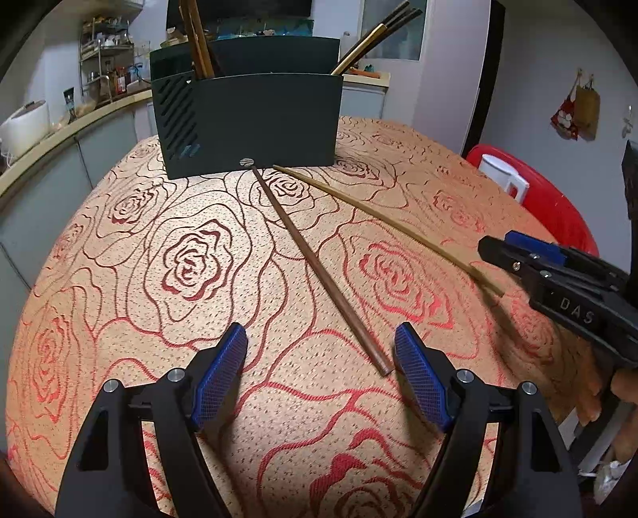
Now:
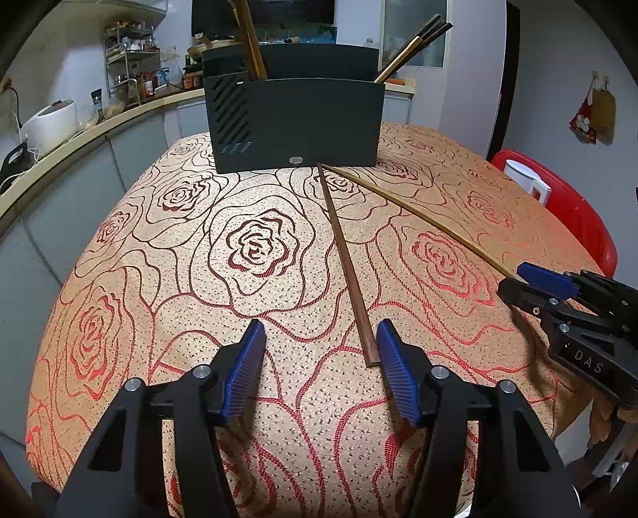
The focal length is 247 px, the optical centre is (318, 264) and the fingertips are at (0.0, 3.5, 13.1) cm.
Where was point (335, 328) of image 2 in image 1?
[261, 361]
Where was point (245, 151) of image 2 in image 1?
[195, 153]
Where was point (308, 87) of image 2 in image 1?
[257, 83]
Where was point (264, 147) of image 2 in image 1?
[213, 149]
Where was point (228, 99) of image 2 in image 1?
[176, 100]
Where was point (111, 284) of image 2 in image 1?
[62, 305]
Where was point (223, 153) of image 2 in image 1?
[172, 158]
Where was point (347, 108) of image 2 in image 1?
[300, 104]
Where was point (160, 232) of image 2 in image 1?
[106, 248]
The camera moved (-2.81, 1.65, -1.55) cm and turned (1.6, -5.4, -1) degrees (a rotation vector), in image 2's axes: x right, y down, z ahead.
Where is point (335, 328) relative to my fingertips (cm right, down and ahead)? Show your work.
Match in image 1: (261, 361)
Lens distortion: too large to triangulate
Estimated depth ≈ 13.1 cm
Right of the camera = (x − centre x) × depth ÷ focal length = (335 − 318) × 13.1 ÷ 247 = 0.9 cm
Down from the camera = (y − centre y) × depth ÷ focal length = (328 − 264) × 13.1 ÷ 247 = 3.4 cm
From the fingertips = (right, down, depth) − fingertips = (0.9, 3.4, 13.1) − (0.0, 3.5, 13.1) = (0.9, -0.1, 0.0) cm
Is that point where the fingertips would close? yes
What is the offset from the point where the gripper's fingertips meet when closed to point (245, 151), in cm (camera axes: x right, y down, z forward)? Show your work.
Match in image 1: (195, 153)
Lens distortion: too large to triangulate
Estimated depth ≈ 26.5 cm
Right of the camera ≈ -8.8 cm
Down from the camera ≈ -13.7 cm
From the fingertips = (right, down, depth) − fingertips = (-8.8, -13.7, 26.5) − (0.0, 3.5, 13.1) = (-8.8, -17.2, 13.4) cm
Is that point where the fingertips would close? no
